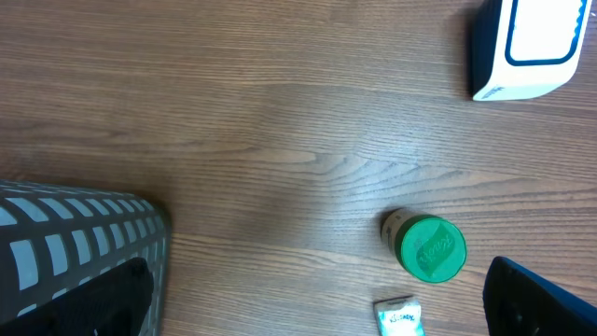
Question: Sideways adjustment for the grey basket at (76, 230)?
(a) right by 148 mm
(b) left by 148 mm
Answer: b

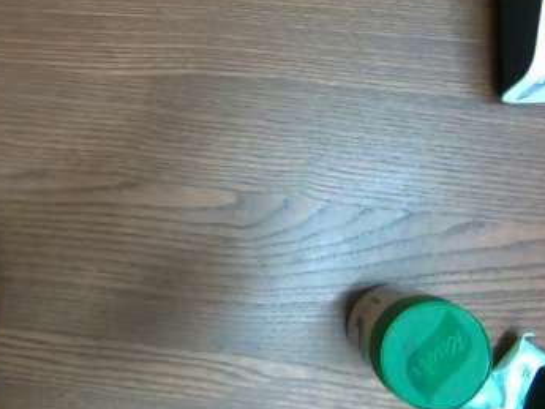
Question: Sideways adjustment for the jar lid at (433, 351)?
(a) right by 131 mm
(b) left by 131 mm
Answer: a

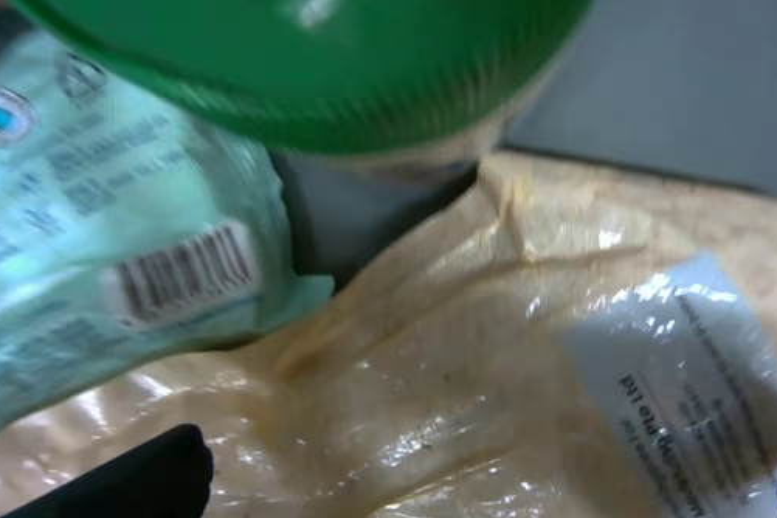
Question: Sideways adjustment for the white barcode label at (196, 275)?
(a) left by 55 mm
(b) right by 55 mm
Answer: a

